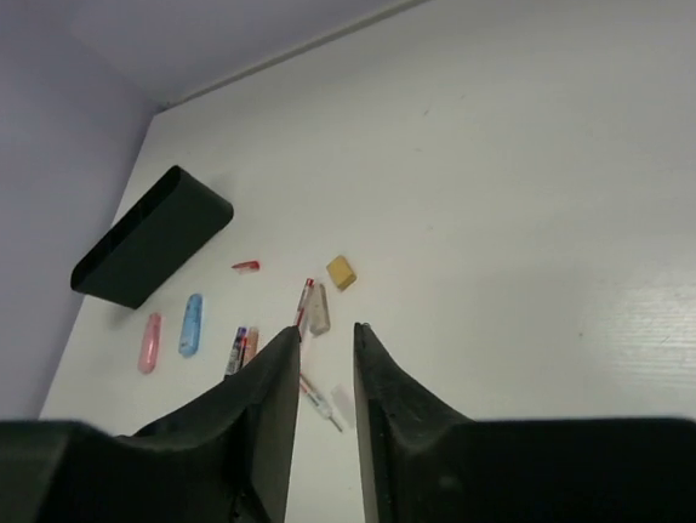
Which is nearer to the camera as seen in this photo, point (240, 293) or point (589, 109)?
point (589, 109)

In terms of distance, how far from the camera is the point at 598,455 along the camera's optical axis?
0.03 meters

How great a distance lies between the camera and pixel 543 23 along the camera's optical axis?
52.0 cm

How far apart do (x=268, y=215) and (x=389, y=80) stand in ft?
0.78

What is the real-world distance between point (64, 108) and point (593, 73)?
86.6cm

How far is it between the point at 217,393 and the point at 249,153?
686mm

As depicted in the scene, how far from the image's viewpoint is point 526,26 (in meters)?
0.53

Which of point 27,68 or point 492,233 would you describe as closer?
point 492,233

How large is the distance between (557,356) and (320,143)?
412 mm

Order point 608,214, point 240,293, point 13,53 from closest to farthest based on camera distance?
point 608,214, point 240,293, point 13,53

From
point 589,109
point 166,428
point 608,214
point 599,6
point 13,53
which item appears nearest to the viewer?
point 166,428

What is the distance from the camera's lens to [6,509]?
3.0 cm

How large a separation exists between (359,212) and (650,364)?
0.32 metres

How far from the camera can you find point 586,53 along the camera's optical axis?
0.47m

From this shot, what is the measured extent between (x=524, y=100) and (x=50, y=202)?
792 millimetres

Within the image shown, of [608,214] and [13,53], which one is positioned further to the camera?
[13,53]

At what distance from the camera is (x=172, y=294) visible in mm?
698

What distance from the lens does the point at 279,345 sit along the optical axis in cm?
12.4

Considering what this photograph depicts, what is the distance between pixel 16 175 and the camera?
0.80 m

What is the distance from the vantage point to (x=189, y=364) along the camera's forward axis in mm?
611

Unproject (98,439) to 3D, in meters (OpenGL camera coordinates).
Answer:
(-0.021, -0.015, -0.039)

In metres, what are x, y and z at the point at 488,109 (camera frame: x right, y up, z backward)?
(0.149, 0.161, -0.513)

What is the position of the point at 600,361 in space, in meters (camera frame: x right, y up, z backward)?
(0.188, -0.074, -0.354)
